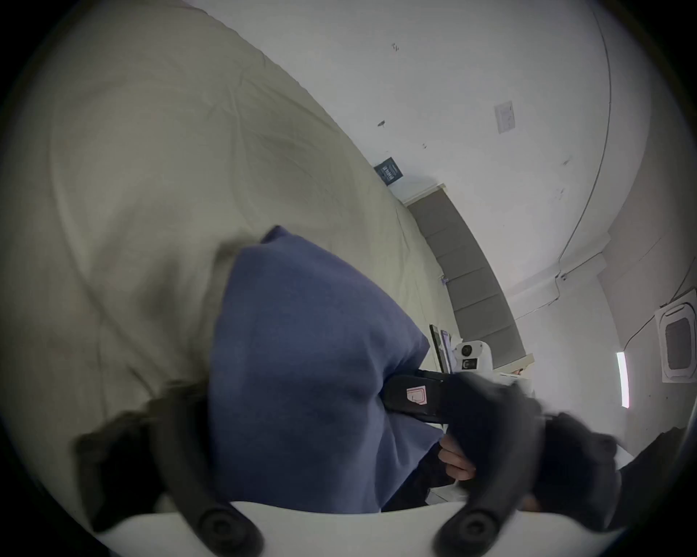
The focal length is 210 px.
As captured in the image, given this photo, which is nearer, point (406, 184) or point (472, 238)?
point (472, 238)

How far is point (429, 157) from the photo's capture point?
1080 millimetres

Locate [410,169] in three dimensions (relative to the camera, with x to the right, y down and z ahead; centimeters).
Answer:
(38.8, -69.8, 115.0)

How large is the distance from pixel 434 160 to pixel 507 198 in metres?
0.912

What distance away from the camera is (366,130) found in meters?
0.899

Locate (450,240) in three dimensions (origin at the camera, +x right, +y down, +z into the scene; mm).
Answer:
(553, -214, 1029)

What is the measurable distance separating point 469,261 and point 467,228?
0.202 metres

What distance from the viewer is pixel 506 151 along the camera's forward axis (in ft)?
3.226

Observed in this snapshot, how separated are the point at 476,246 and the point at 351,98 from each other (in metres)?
0.965

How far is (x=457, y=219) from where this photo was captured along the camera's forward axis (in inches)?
41.00

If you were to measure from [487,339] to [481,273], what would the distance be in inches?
12.56

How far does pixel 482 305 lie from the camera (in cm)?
82.8

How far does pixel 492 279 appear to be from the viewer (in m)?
0.834

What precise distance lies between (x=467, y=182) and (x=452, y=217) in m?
0.487

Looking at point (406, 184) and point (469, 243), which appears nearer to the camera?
point (469, 243)

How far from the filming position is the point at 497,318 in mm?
766

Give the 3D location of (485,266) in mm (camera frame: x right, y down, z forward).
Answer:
(673, -65, 874)

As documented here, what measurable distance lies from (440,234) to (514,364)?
2.573ft

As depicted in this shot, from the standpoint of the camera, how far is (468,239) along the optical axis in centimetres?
96.8

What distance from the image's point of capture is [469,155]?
105.0 cm
